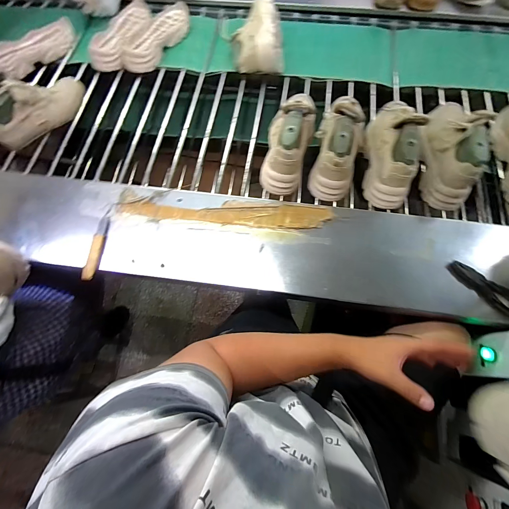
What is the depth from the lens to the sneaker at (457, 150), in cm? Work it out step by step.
Edge pixels: (454, 103), (454, 211)
Physical size parallel to the image plane ≈ 26.9 cm
Apparent size = 211 - 103 = 108 px
Focal length ≈ 270 px
Distance from the camera = focal length · physical size / apparent size = 270 · 26.9 / 108 = 67.2 cm
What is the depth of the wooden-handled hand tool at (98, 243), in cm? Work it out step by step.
Edge pixels: (111, 207), (86, 280)
Physical size parallel to the image plane ≈ 18.2 cm
Apparent size = √((111 - 86)² + (280 - 207)²) = 77 px
Distance from the camera = focal length · physical size / apparent size = 270 · 18.2 / 77 = 63.8 cm
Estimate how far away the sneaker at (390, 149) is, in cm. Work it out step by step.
Edge pixels: (400, 101), (380, 209)
Physical size parallel to the image plane ≈ 27.9 cm
Apparent size = √((400 - 380)² + (209 - 101)²) = 110 px
Distance from the camera = focal length · physical size / apparent size = 270 · 27.9 / 110 = 68.5 cm
